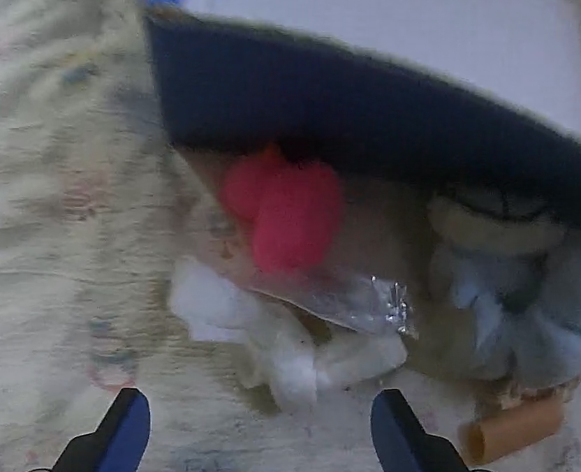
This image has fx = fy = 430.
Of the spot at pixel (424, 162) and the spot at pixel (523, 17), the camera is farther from the spot at pixel (523, 17).
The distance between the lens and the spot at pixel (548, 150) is 10.4 cm.
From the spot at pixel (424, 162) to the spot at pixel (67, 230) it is 14.1 cm.
